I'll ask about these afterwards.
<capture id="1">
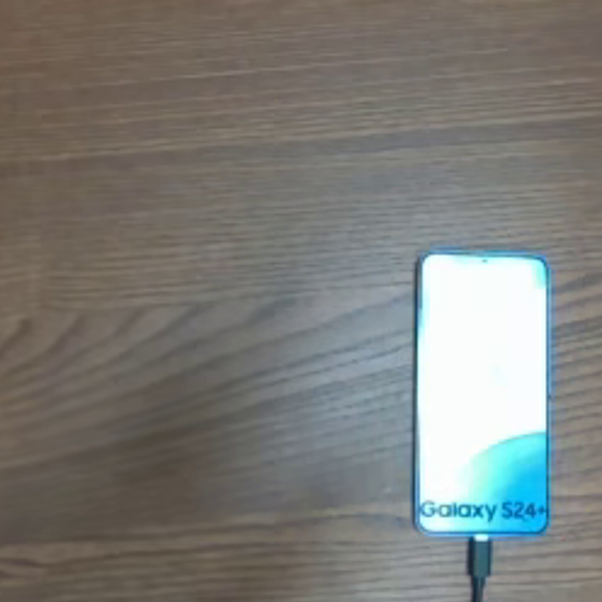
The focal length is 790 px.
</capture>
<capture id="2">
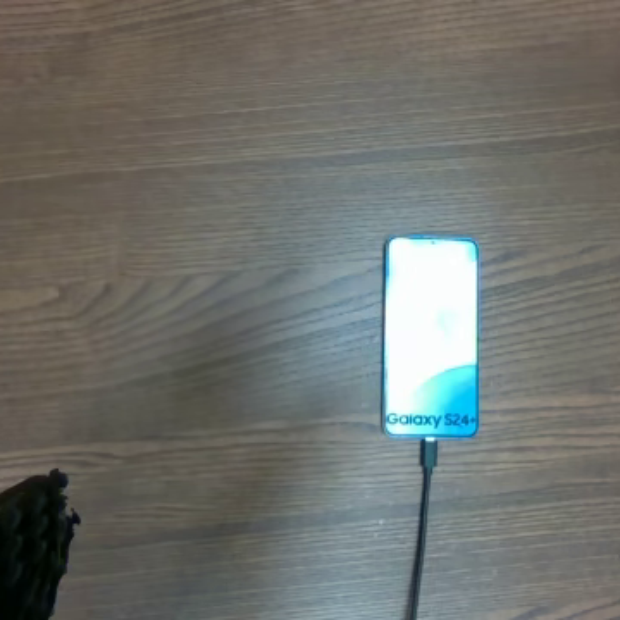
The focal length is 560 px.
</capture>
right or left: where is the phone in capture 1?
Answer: Right
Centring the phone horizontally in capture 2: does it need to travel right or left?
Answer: Left
